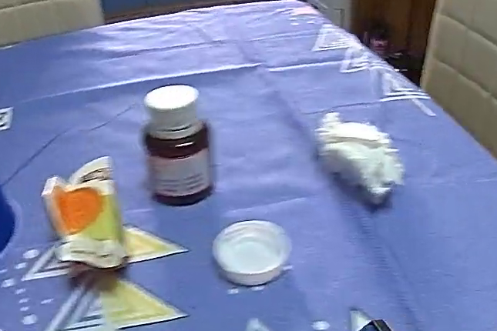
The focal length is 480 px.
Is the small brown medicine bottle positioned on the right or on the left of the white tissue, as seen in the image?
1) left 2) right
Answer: 1
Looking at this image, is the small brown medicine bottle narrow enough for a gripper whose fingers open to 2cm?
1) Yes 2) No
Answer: 2
